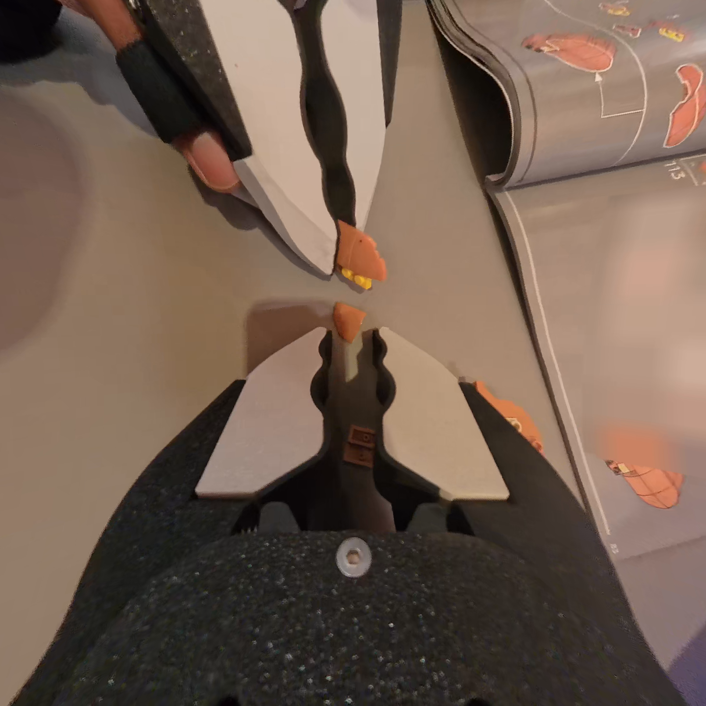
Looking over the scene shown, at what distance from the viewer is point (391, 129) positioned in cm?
16.5

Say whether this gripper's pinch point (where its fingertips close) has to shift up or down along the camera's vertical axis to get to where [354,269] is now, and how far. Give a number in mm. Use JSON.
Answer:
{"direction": "up", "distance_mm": 27}

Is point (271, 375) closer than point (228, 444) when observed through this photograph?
No

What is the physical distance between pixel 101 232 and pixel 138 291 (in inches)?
1.50

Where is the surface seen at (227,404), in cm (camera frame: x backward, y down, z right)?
(-8.4, 1.5, -3.6)

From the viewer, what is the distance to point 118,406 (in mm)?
141

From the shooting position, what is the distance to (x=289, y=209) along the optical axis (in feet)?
0.353

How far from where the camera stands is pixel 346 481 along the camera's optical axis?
139 mm

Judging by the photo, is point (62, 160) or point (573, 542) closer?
point (573, 542)

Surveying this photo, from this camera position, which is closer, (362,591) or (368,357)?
(362,591)

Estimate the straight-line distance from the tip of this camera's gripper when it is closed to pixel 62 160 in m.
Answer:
0.179

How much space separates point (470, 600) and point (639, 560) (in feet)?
0.523

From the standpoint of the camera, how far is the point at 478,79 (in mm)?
170

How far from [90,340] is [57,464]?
5.9cm

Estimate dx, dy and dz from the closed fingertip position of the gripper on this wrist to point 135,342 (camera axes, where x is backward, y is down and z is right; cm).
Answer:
(-0.2, 0.5, -10.6)

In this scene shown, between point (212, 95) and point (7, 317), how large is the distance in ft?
0.507

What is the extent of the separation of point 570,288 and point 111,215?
23.8 centimetres

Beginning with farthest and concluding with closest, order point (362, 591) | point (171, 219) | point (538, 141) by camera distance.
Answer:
point (171, 219)
point (538, 141)
point (362, 591)

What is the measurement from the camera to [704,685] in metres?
0.131

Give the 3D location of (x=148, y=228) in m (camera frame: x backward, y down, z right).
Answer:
(-0.154, -0.065, -0.106)

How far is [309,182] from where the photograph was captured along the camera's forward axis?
10.7 centimetres

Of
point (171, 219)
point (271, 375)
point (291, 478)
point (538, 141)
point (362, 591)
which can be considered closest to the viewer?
point (362, 591)

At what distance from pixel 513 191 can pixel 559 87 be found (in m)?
0.040

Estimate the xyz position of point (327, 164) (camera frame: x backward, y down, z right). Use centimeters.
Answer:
(-11.9, -7.6, -1.0)

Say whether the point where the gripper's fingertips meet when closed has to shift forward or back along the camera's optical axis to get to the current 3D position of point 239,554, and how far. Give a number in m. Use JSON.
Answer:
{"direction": "back", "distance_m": 0.094}

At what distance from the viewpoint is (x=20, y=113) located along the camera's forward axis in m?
0.159

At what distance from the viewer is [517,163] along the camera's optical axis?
0.134m
